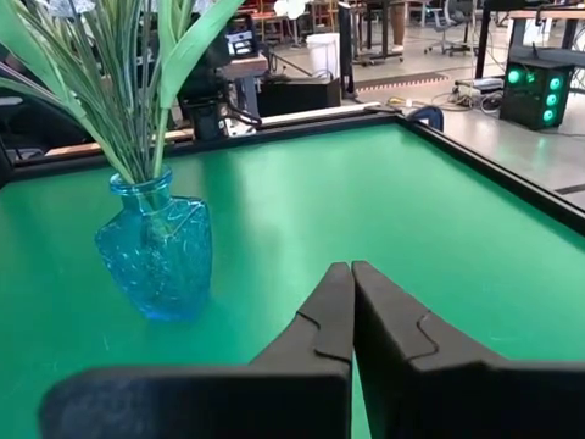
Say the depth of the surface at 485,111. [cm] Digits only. 357.2
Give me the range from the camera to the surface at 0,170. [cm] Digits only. 67.0
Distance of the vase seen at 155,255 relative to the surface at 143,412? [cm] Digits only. 27.7
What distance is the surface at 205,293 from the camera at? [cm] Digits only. 34.4
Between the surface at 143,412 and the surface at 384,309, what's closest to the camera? surface at 143,412
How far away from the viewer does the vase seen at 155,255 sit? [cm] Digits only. 29.8
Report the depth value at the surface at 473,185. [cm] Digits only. 49.9
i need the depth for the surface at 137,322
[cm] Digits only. 34.1
